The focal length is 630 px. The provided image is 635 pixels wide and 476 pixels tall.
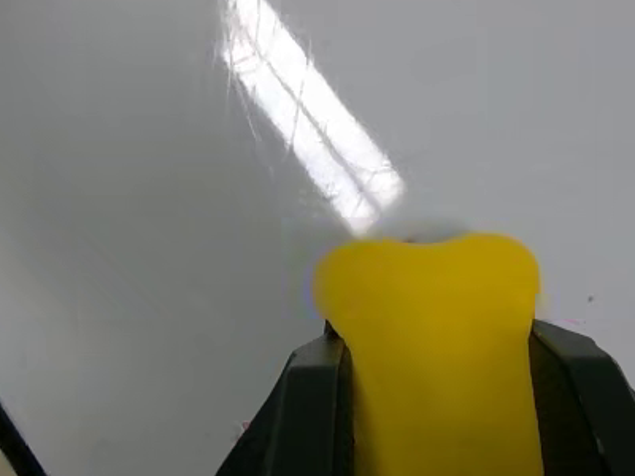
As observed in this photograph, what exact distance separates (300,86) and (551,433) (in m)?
0.08

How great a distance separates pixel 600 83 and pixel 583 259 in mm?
36

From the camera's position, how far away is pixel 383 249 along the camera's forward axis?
0.324 feet

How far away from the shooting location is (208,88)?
0.13 metres

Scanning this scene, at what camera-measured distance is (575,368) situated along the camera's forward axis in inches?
2.99

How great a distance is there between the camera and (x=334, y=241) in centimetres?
11.7

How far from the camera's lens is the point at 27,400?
10.5 centimetres

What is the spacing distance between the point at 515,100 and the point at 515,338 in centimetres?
5.3

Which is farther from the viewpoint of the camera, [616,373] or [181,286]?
[181,286]

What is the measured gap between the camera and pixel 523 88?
12.2cm

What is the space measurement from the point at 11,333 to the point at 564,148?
0.10 m

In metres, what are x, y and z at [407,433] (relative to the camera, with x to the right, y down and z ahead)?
(0.012, 0.027, 0.083)

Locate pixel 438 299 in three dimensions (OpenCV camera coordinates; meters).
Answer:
(0.019, 0.009, 0.094)

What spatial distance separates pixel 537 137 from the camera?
119 mm

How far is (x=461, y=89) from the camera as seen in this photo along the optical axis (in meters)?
0.12

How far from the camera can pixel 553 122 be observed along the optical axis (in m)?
0.12

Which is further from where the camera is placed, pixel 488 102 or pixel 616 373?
pixel 488 102

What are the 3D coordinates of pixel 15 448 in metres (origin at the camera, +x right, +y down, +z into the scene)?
(-0.047, 0.033, 0.099)

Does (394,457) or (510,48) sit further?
(510,48)

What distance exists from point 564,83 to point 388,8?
0.123 feet
